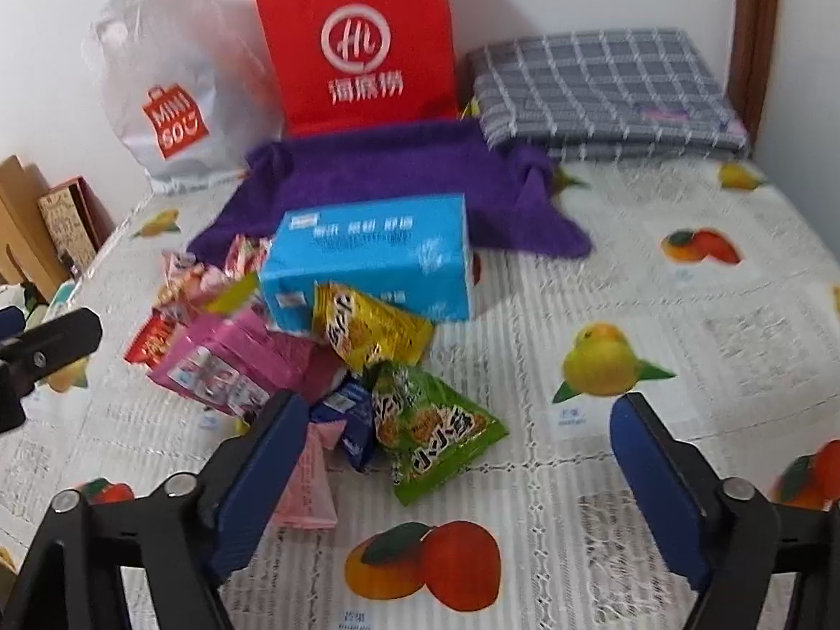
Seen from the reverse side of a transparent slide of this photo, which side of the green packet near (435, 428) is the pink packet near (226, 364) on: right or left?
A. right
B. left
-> A
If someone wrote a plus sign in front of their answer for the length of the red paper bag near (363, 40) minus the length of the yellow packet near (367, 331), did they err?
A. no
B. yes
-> A
